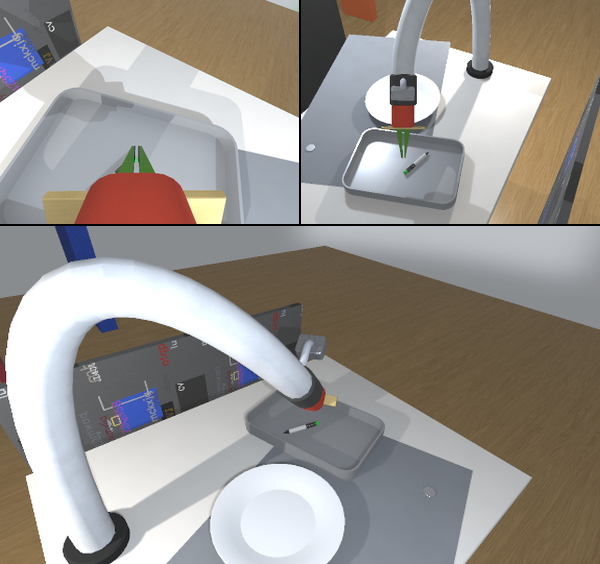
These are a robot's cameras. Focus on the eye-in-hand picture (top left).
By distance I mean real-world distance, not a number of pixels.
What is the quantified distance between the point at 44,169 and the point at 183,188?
7.49 inches

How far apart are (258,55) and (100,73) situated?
2493 mm

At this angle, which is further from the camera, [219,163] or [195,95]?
[195,95]

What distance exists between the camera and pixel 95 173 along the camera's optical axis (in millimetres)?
191

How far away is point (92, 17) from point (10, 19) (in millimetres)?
2068

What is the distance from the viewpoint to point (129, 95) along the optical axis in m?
0.269

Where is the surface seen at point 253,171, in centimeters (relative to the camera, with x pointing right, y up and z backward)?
(16.2, -9.4, -23.4)

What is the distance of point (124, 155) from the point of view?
0.688 ft

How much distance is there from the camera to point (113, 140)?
0.715 ft

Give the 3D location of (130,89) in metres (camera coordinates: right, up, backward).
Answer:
(-0.038, 0.043, -0.277)

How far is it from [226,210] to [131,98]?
222 millimetres

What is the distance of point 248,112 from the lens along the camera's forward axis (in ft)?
0.966

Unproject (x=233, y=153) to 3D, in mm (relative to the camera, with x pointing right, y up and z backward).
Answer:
(122, -61, -218)

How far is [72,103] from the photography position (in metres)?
0.238

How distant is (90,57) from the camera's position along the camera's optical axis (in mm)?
303

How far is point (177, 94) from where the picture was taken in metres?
0.288

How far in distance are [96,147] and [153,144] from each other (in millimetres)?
87

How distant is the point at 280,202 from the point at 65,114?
0.350 metres

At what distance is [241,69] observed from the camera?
186.3cm
